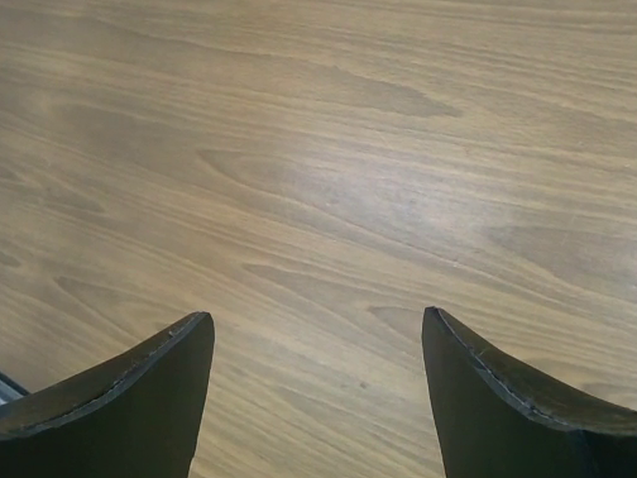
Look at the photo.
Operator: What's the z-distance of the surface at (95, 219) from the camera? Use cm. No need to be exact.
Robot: 42 cm.
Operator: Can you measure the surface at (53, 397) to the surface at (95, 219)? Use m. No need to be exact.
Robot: 0.37 m.
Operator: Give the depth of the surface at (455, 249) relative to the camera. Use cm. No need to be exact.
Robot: 29 cm.
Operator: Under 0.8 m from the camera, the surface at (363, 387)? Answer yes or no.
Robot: Yes.
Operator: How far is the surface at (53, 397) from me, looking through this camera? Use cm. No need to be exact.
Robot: 8 cm.
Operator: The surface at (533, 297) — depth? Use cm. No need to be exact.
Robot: 27 cm.
